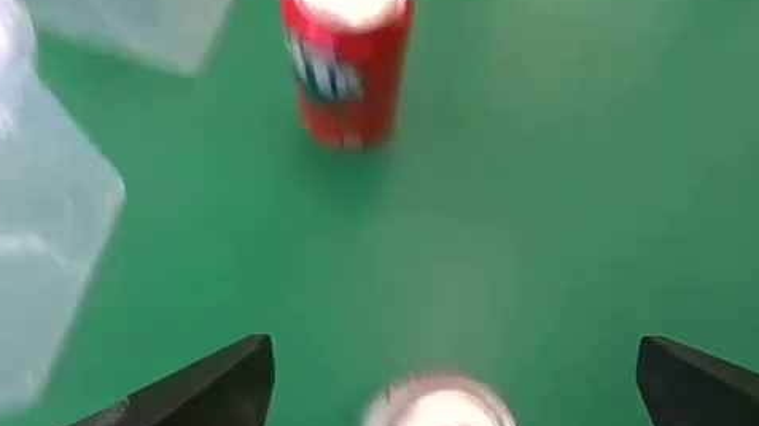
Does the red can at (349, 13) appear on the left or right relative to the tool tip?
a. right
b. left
b.
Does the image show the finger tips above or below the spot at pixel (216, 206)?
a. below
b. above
a.
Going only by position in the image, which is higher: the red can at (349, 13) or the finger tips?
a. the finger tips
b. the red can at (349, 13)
b.
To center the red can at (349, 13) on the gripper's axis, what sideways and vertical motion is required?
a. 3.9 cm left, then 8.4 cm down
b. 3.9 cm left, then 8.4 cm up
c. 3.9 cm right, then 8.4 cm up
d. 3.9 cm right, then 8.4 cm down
b.
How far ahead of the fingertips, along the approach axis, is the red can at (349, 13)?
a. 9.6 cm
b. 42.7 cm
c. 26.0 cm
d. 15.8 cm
d.
